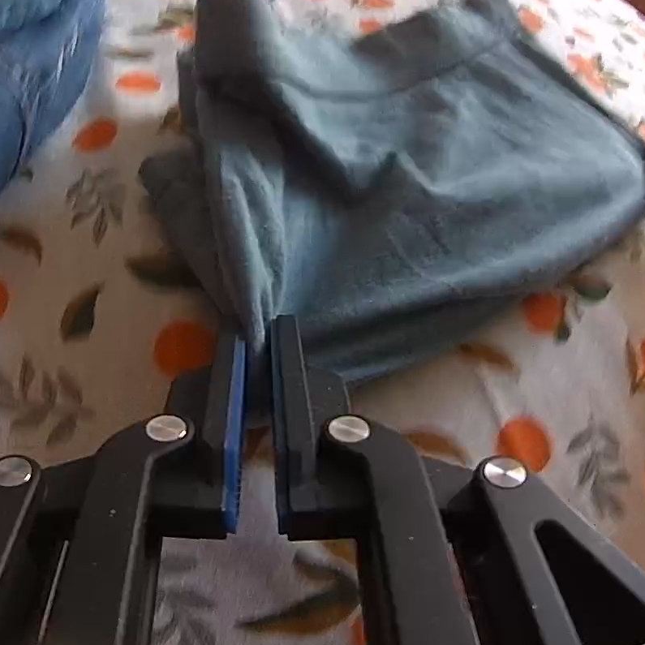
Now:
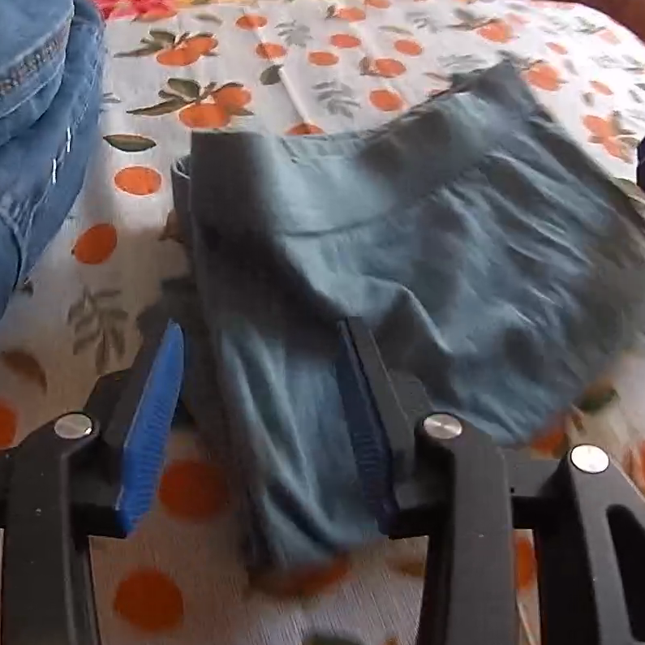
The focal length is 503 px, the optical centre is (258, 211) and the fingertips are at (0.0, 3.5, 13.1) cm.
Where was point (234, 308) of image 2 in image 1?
[234, 139]
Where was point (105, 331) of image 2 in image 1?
[103, 207]
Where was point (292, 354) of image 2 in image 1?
[288, 186]
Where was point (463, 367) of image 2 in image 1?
[455, 220]
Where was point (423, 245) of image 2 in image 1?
[413, 124]
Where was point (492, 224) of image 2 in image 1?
[480, 112]
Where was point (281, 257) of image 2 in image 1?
[278, 100]
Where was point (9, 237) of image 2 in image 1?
[15, 109]
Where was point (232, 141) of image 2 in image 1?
out of view
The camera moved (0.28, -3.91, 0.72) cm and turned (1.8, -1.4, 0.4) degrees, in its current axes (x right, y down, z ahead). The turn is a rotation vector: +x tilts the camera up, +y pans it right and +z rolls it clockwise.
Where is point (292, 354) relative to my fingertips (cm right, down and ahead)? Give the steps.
Same point in image 1: (288, 186)
Lens distortion: small
Without the rotation = (288, 186) rotated by (-1.8, 1.4, -0.4) degrees = (300, 202)
Parallax in y = 202 - 354 = -152 px
Pixels from centre = 202 - 211 = -9 px
Depth = (focal length * move down - pixels from centre * move ahead) / parallax = (503 * (-3.91) - (-9) * 0.72) / (-152) = (-1966.73 - (-6.48)) / (-152) = -1960.25 / (-152) = 12.9 cm
Right of the camera = (x - centre x) * depth / focal length = (292 - 258) * 12.9 / 503 = 0.9 cm
Down from the camera = (y - centre y) * depth / focal length = (354 - 211) * 12.9 / 503 = 3.7 cm
Offset = (right, down, depth) - fingertips = (0.9, 3.7, 12.9) - (0.0, 3.5, 13.1) = (0.9, 0.2, -0.2) cm
Between the fingers? yes
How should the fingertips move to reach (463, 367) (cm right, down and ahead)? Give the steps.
Same point in image 1: (455, 220)
Lens distortion: too large to triangulate
Depth ≈ 13.9 cm
Right of the camera ≈ 6.3 cm
Down from the camera ≈ 4.8 cm
Offset = (right, down, depth) - fingertips = (6.3, 4.8, 13.9) - (0.0, 3.5, 13.1) = (6.3, 1.3, 0.8) cm
Between the fingers? no
